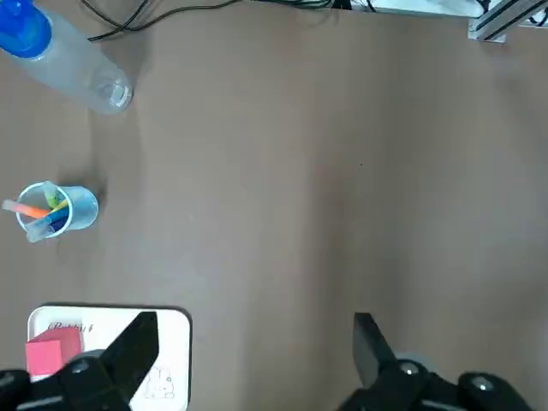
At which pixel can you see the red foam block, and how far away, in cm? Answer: (45, 354), 57.7 centimeters
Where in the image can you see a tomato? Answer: Not in frame
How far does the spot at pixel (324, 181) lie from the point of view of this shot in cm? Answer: 64.8
